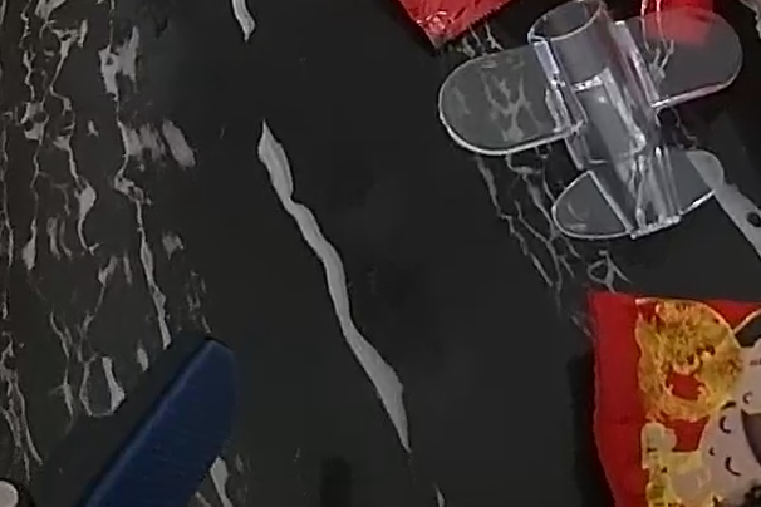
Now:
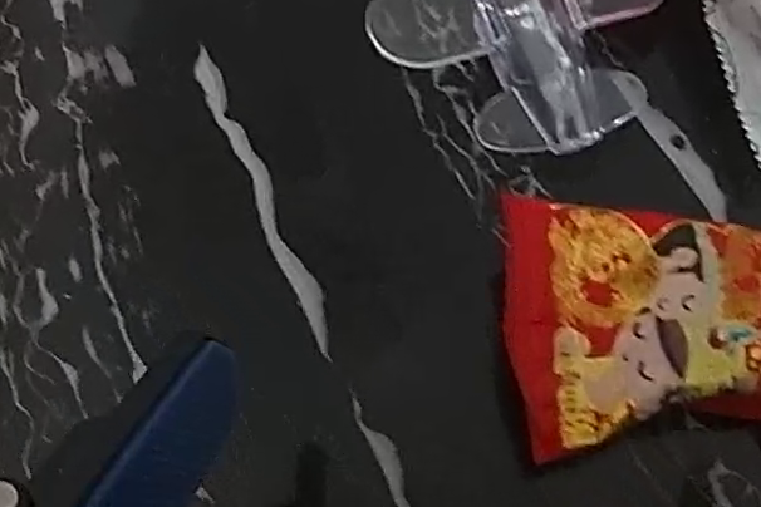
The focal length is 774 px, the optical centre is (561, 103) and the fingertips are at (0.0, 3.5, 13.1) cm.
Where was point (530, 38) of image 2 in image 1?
[603, 113]
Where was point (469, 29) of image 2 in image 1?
[541, 107]
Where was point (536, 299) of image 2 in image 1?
[624, 397]
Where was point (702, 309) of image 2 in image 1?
out of view
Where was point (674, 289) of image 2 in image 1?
[759, 381]
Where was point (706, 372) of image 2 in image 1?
out of view
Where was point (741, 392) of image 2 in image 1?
out of view
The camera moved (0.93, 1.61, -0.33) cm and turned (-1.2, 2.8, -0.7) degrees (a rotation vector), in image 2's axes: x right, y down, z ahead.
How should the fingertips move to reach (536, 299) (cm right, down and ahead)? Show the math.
Same point in image 1: (624, 397)
Lens distortion: too large to triangulate
Depth ≈ 15.0 cm
Right of the camera = (x - centre x) · depth / focal length = (536 - 561) · 15.0 / 774 = -0.5 cm
Down from the camera = (y - centre y) · depth / focal length = (299 - 103) · 15.0 / 774 = 3.8 cm
Offset = (right, down, depth) - fingertips = (-0.5, 3.8, 15.0) - (0.0, 3.5, 13.1) = (-0.5, 0.3, 1.9) cm
Between the fingers? no
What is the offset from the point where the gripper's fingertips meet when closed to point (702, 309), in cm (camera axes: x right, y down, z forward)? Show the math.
Same point in image 1: out of view, so can't triangulate
Depth ≈ 14.7 cm
Right of the camera ≈ 2.8 cm
Down from the camera ≈ 4.1 cm
Offset = (right, down, depth) - fingertips = (2.8, 4.1, 14.7) - (0.0, 3.5, 13.1) = (2.8, 0.6, 1.6) cm
Between the fingers? maybe
